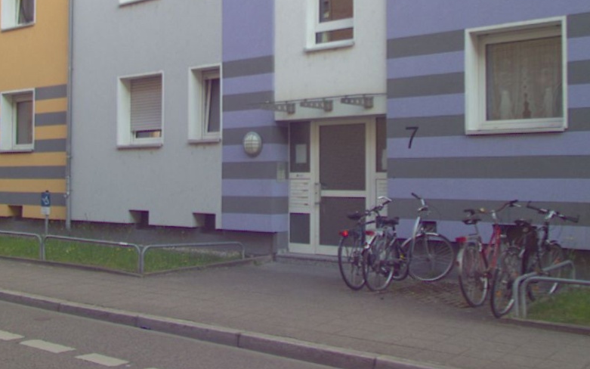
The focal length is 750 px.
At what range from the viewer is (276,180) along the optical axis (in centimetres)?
1224

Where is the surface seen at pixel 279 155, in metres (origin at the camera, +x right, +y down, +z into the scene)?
(-0.27, -0.46, 12.34)

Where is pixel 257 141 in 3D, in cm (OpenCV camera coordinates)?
(-62, -68, 1233)

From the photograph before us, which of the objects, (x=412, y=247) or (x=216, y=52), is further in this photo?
(x=216, y=52)

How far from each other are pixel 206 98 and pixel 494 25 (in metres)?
5.51

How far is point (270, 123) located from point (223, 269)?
95.0 inches

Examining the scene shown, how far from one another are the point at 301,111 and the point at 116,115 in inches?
172

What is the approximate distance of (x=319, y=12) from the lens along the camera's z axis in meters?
12.0

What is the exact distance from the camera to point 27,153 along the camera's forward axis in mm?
16090

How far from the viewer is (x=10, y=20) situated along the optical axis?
1683cm

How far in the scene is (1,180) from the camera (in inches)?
654

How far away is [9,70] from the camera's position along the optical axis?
1640 centimetres

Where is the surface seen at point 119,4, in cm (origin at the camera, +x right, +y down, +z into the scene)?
(-343, -341, 1433)

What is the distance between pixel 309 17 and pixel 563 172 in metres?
4.49

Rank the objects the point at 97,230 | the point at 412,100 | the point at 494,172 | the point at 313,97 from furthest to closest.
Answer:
the point at 97,230 > the point at 313,97 > the point at 412,100 > the point at 494,172

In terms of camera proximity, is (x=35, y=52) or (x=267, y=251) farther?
(x=35, y=52)

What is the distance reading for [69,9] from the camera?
15.1 m

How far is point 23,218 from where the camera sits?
52.7ft

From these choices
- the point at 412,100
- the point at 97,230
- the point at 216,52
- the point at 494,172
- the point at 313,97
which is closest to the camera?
the point at 494,172

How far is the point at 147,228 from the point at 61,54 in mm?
4216

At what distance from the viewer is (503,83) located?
10486 mm

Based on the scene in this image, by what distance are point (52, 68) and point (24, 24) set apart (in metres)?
2.21

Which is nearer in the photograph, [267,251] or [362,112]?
[362,112]
